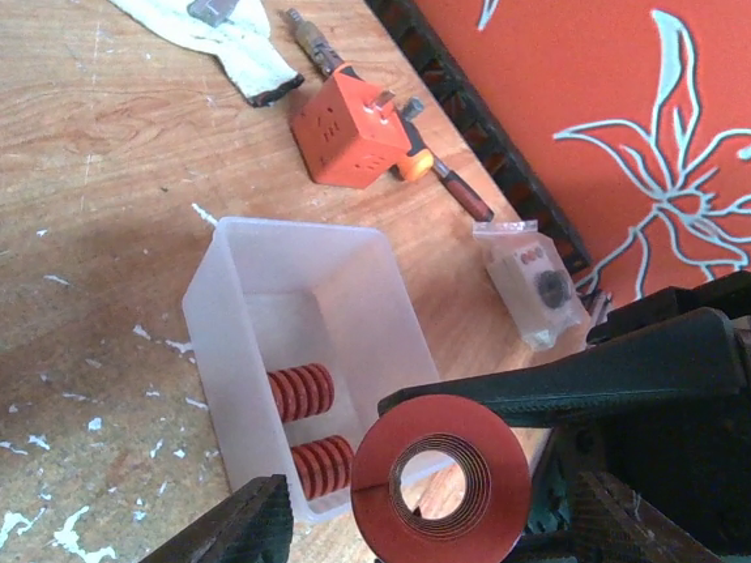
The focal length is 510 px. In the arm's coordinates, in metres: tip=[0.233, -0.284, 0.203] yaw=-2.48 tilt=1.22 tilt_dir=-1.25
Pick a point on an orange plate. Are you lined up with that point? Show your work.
Orange plate: pixel (460, 558)
Going straight down, the gripper lands at: (430, 496)
Gap right in the picture ≈ -0.001 m
Gap up in the picture ≈ -0.012 m
Picture right, in the arm's axes = (cos(yaw), sin(yaw)) = (cos(-2.48), sin(-2.48)) = (-0.789, -0.614)
Picture up, in the arm's axes = (-sin(yaw), cos(yaw)) = (0.614, -0.789)
Move = gap right * picture right + gap up * picture up = -0.001 * (-0.789, -0.614) + (-0.012) * (0.614, -0.789) = (-0.007, 0.010) m
Target = tip + move = (0.233, -0.284) + (-0.007, 0.010) = (0.226, -0.274) m
Length of the move = sqrt((-0.007)^2 + 0.010^2) = 0.012 m
Lined up (within 0.02 m)? 0.012 < 0.02, so yes
